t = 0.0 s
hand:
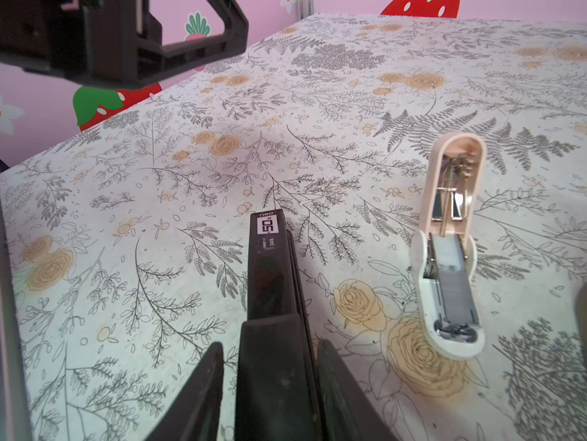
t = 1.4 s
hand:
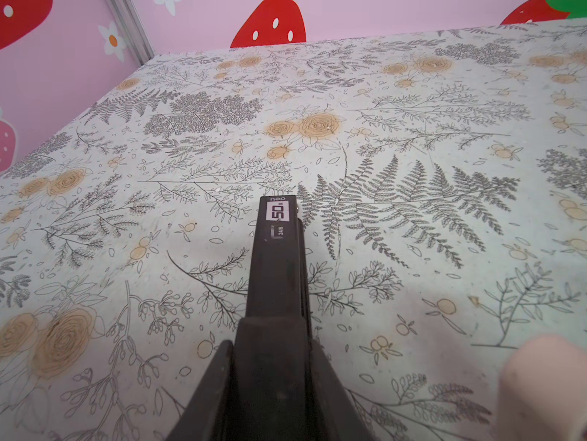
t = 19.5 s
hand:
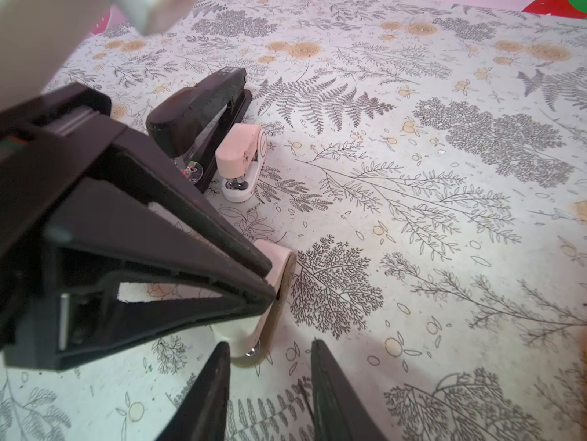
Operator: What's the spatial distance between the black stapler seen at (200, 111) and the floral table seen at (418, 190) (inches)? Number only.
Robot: 7.2
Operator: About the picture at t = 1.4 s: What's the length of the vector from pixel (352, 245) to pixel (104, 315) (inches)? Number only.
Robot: 6.7
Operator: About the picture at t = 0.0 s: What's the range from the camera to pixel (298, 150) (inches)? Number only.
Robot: 10.5
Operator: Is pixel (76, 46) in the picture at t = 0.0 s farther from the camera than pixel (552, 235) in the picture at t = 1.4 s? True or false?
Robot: False
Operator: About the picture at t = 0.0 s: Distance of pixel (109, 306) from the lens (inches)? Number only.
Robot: 6.8
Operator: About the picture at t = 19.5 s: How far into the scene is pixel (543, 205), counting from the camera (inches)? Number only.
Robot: 7.8
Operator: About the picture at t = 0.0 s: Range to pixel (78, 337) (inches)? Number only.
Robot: 6.3
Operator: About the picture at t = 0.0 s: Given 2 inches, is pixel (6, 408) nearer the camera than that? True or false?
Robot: False
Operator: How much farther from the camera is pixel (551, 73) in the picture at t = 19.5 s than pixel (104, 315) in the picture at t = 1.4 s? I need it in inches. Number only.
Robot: 5.6
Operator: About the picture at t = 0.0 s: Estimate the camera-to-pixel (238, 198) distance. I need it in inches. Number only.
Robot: 9.1
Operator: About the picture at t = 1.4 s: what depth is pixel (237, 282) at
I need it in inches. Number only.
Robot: 6.3
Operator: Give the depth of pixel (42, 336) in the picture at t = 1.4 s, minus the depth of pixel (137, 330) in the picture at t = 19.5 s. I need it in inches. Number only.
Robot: 2.4
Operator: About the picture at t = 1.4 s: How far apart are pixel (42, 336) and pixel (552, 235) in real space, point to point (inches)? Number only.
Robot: 12.8
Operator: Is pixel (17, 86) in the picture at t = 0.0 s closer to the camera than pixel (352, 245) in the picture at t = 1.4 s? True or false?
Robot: False
